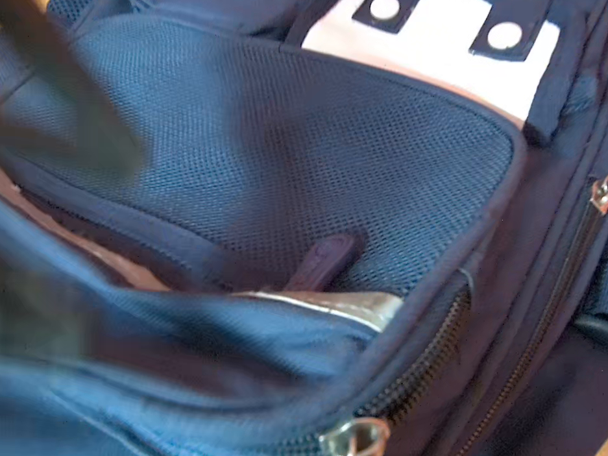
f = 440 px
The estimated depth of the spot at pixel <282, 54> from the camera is 198 millimetres.
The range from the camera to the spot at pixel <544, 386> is 140 millimetres.
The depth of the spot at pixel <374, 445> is 81 millimetres.
